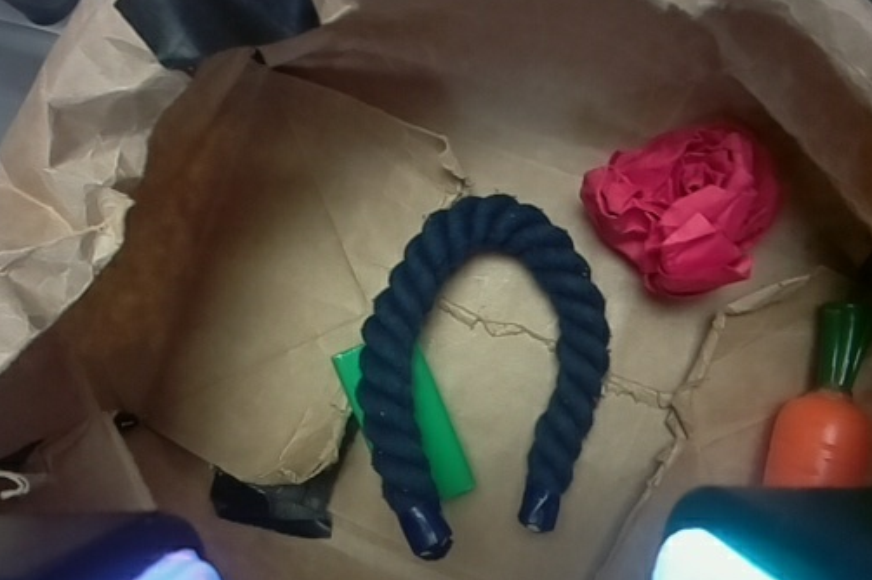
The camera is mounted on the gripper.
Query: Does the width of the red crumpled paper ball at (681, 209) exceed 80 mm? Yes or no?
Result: no
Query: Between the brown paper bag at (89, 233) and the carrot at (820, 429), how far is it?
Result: about 220 mm
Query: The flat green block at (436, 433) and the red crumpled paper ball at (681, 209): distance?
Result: about 104 mm
